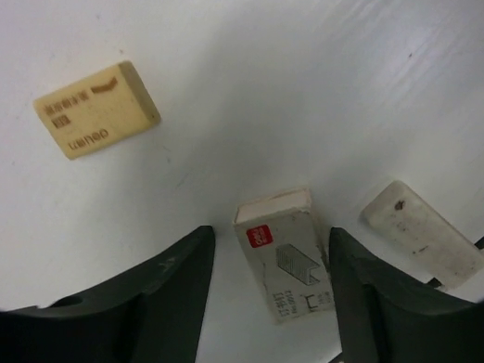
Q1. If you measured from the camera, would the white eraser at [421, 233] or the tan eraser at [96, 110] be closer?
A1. tan eraser

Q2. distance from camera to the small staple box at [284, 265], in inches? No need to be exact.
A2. 5

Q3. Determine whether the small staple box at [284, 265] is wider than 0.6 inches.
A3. yes

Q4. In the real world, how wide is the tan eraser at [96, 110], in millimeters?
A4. 21

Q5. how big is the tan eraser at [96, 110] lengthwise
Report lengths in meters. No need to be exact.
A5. 0.03

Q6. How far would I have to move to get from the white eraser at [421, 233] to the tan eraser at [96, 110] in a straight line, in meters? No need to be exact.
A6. 0.12

